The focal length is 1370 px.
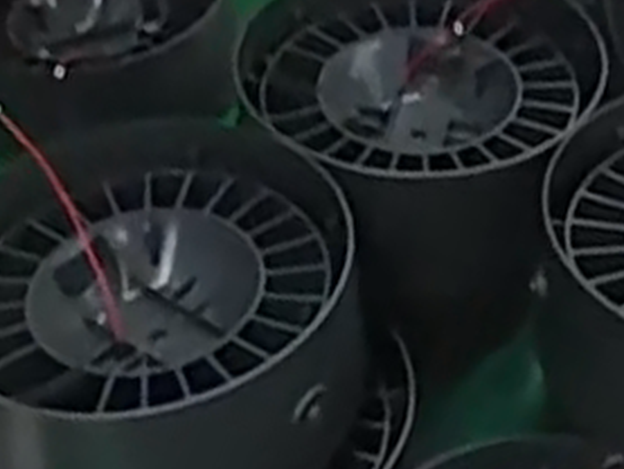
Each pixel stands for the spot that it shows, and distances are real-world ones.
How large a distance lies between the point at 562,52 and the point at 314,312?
6.56 inches

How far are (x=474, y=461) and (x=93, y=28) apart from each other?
14.66 inches

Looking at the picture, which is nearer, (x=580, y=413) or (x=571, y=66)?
(x=580, y=413)

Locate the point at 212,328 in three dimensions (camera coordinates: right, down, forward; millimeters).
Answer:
(-34, 32, 476)

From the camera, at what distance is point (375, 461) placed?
0.484 m

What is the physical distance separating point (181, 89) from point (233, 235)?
0.619ft

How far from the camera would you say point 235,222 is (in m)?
0.499

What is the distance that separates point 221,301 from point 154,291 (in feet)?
0.080

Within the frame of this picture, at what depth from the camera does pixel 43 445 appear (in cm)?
44.4

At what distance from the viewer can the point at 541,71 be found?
21.22 inches

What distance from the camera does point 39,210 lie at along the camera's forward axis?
0.493 metres

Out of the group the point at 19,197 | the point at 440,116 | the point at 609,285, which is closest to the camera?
the point at 609,285

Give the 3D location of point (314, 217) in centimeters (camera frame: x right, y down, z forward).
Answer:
(0.1, -0.6, 48.0)

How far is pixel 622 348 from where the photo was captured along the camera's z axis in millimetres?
452

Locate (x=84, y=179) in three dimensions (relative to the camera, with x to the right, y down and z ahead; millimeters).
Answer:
(-84, -20, 516)

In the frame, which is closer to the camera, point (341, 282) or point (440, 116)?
point (341, 282)

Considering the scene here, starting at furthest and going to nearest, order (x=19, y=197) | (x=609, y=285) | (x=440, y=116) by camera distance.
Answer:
(x=440, y=116), (x=19, y=197), (x=609, y=285)

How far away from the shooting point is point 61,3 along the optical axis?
2.421 feet

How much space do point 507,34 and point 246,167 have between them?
0.427 feet

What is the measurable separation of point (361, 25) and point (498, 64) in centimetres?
6.2

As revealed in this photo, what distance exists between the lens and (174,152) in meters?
0.510

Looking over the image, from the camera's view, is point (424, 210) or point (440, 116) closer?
point (424, 210)

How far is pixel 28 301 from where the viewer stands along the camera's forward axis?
467 mm
